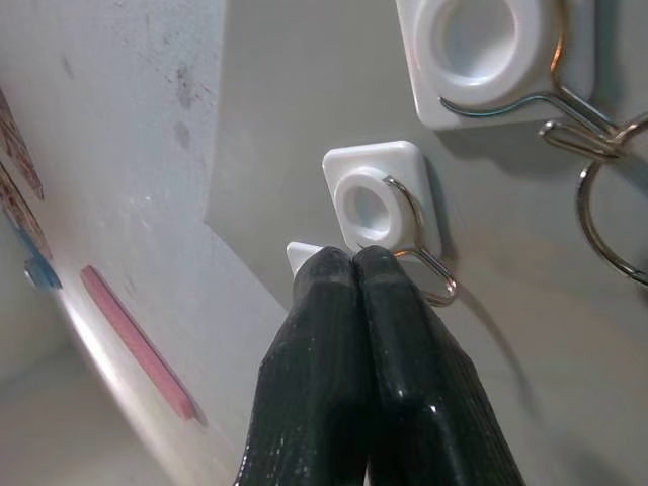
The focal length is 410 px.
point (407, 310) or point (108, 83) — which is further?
point (108, 83)

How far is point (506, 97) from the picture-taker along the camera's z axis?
0.087 meters

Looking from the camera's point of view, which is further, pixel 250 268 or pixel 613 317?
pixel 250 268

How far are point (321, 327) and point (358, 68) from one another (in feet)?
0.267

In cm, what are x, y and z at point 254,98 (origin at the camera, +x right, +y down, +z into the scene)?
(-2.8, -5.6, 16.3)

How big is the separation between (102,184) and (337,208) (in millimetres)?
323

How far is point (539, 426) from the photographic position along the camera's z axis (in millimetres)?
129

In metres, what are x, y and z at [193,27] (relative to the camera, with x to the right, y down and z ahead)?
(-0.057, -0.093, 0.178)

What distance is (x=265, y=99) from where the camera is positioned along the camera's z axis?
157 mm

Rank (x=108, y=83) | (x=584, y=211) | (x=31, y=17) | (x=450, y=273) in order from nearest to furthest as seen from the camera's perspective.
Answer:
1. (x=584, y=211)
2. (x=450, y=273)
3. (x=108, y=83)
4. (x=31, y=17)

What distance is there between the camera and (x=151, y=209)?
12.43 inches

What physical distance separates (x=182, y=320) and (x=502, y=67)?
14.58 inches

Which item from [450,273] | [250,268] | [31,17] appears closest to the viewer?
[450,273]

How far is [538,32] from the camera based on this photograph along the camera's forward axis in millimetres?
77

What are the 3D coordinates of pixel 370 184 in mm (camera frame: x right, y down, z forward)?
(14, -17, 126)

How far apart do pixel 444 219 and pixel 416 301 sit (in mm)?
55

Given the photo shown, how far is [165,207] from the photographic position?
293mm

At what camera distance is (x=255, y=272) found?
23.4cm

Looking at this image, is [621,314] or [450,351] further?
[621,314]

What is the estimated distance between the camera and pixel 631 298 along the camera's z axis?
0.091 meters

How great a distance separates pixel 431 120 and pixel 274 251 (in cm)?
11.7

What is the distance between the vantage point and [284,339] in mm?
66

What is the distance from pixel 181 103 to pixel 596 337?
0.205 meters
